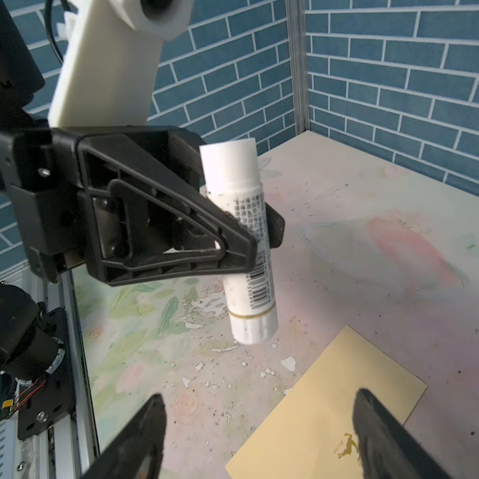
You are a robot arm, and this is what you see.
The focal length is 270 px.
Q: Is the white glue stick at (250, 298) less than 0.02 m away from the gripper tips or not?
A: Nope.
